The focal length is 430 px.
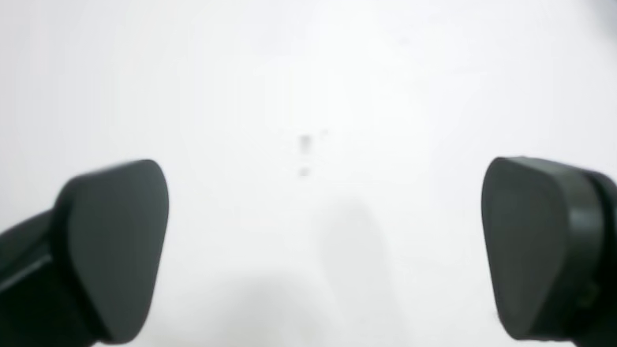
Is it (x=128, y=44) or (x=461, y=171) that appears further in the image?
(x=128, y=44)

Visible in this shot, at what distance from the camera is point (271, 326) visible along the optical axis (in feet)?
0.571

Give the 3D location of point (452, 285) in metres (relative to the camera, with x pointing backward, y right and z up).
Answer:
(-0.164, 0.057, -0.045)

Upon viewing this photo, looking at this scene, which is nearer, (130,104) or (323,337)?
(323,337)

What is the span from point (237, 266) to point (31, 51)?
7.79 inches

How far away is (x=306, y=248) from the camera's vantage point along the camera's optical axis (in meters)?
0.186

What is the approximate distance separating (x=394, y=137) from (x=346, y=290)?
0.073m

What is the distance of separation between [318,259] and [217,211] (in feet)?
0.181

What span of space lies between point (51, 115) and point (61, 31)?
6.0 cm

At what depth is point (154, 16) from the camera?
10.46 inches

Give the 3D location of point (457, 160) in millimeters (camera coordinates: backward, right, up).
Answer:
(-185, 65, 6)

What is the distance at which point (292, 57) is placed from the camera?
22.8 centimetres

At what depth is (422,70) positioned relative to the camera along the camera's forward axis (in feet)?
0.679

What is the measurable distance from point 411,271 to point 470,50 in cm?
11.0

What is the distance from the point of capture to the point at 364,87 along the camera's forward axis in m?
0.211

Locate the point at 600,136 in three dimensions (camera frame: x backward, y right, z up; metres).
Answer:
(-0.174, 0.123, 0.016)

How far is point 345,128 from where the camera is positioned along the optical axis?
0.671 ft

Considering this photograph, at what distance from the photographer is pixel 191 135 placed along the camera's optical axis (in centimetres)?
22.6

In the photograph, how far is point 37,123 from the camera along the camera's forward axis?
0.827 ft

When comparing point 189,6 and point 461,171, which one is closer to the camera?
point 461,171

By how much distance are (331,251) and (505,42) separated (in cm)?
12.7
